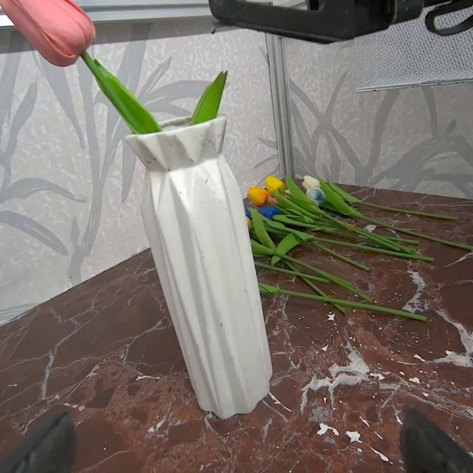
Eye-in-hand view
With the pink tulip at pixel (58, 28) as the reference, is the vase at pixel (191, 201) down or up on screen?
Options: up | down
down
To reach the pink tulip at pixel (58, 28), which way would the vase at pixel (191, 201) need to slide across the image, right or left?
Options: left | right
left
